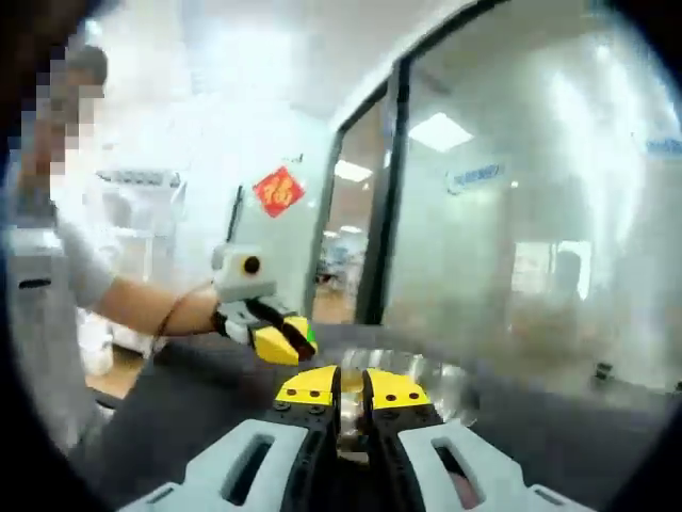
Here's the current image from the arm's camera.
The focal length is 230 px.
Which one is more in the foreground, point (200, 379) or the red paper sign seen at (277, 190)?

point (200, 379)

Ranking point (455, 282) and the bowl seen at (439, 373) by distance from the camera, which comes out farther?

point (455, 282)

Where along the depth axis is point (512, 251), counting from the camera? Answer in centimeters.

roughly 47.4 centimeters

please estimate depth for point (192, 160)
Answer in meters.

roughly 1.535 meters

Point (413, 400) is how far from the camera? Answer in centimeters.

roughly 7.4 centimeters

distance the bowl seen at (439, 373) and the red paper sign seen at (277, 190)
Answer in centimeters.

roughly 184.2 centimeters

